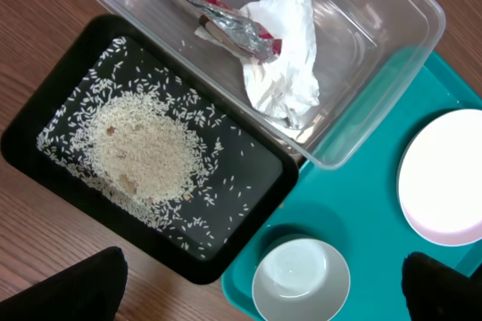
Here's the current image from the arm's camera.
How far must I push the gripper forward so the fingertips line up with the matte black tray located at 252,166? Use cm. 25.3 cm
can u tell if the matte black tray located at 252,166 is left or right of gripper left
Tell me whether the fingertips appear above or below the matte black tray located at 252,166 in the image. below
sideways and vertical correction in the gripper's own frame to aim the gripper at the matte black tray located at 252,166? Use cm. 1.8 cm left / 9.3 cm down
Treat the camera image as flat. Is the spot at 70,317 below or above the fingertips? below
